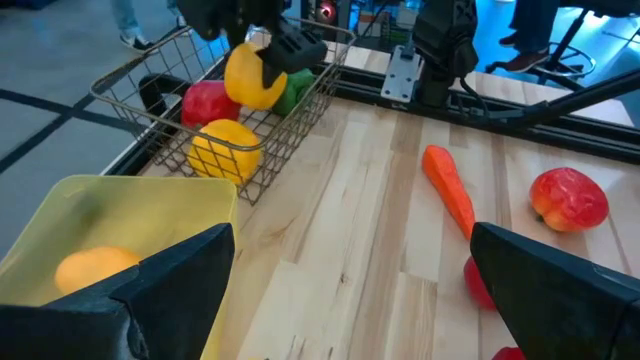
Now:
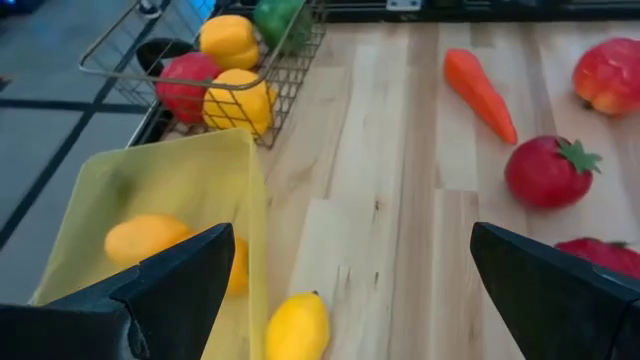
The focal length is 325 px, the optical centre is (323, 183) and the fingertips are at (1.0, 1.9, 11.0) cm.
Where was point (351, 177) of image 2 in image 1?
[322, 245]
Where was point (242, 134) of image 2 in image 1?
[228, 186]
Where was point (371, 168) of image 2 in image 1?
[343, 240]
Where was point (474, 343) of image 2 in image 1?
out of view
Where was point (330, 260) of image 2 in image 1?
[287, 328]
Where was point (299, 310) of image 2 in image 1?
out of view
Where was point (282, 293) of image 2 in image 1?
[233, 355]
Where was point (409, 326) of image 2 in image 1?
out of view
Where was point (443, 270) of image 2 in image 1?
[396, 355]
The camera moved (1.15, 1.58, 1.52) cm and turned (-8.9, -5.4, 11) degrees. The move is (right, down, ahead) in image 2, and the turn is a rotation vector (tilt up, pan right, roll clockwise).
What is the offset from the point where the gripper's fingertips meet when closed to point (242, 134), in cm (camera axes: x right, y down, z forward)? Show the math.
In image 1: (228, 186)
Lens distortion: small
Corrected for the turn = (228, 186) rotated by (8.9, 5.4, -11) degrees = (257, 151)
Disparity in y = 151 - 134 = 17 px
Pixels from centre = 151 - 183 = -32 px
Depth = (focal length * move down - pixels from centre * move ahead) / disparity = (325 * 1.58 - (-32) * 1.52) / 17 = (513.5 - (-48.64)) / 17 = 562.14 / 17 = 33.1 cm
Right of the camera = (x - centre x) * depth / focal length = (242 - 323) * 33.1 / 325 = -8.2 cm
Down from the camera = (y - centre y) * depth / focal length = (134 - 183) * 33.1 / 325 = -5.0 cm
From the fingertips = (right, down, depth) - fingertips = (-8.2, -5.0, 33.1) - (1.0, 1.9, 11.0) = (-9.2, -6.9, 22.1) cm
Between the fingers? no
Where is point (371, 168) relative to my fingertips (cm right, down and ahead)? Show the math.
In image 1: (343, 240)
Lens distortion: small
Corrected for the turn = (343, 240) rotated by (8.9, 5.4, -11) degrees = (379, 182)
Disparity in y = 182 - 168 = 14 px
Pixels from centre = 182 - 183 = -1 px
Depth = (focal length * move down - pixels from centre * move ahead) / disparity = (325 * 1.58 - (-1) * 1.52) / 14 = (513.5 - (-1.52)) / 14 = 515.02 / 14 = 36.8 cm
Right of the camera = (x - centre x) * depth / focal length = (371 - 323) * 36.8 / 325 = 5.4 cm
Down from the camera = (y - centre y) * depth / focal length = (168 - 183) * 36.8 / 325 = -1.7 cm
From the fingertips = (right, down, depth) - fingertips = (5.4, -1.7, 36.8) - (1.0, 1.9, 11.0) = (4.4, -3.6, 25.8) cm
Between the fingers? no
